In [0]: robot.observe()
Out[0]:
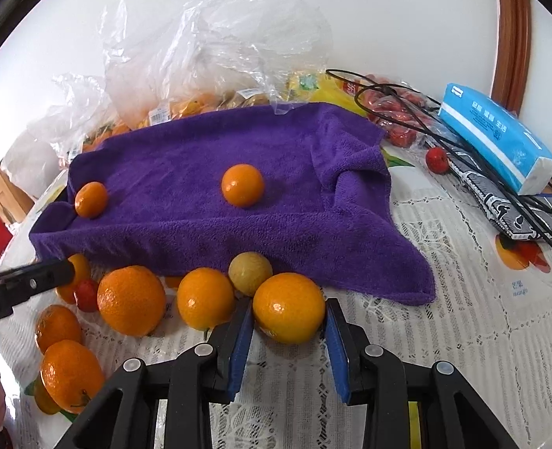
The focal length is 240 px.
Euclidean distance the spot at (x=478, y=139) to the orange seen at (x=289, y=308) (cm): 27.5
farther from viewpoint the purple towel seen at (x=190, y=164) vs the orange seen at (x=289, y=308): purple towel
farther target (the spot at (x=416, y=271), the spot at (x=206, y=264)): spot at (x=206, y=264)
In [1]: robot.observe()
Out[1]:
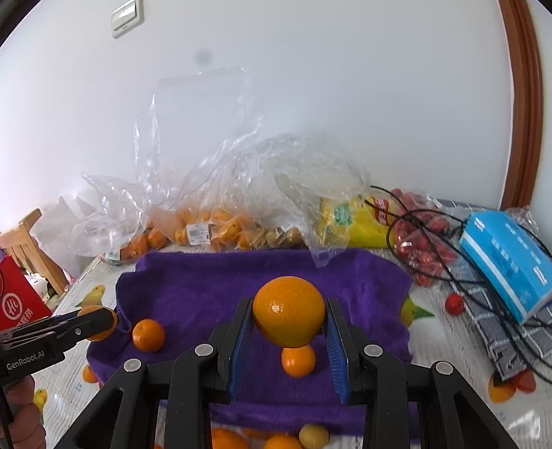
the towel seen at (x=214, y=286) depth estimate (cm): 32.2
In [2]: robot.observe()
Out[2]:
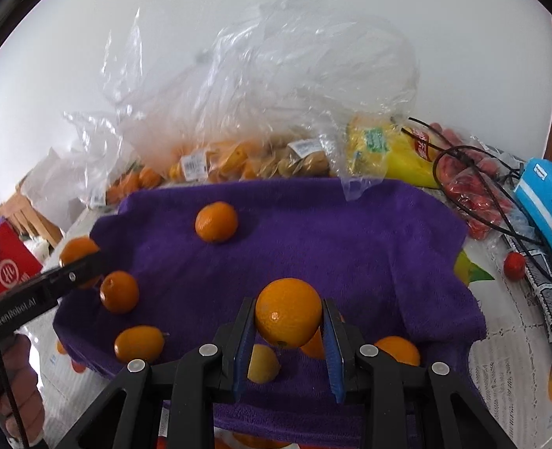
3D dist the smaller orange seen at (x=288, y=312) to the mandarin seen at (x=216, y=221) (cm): 14.1
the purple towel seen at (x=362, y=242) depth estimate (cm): 20.1
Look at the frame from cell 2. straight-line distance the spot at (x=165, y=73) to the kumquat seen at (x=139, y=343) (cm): 23.1
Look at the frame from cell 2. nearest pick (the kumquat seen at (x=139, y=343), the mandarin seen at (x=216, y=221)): kumquat
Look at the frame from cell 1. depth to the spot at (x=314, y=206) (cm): 32.5
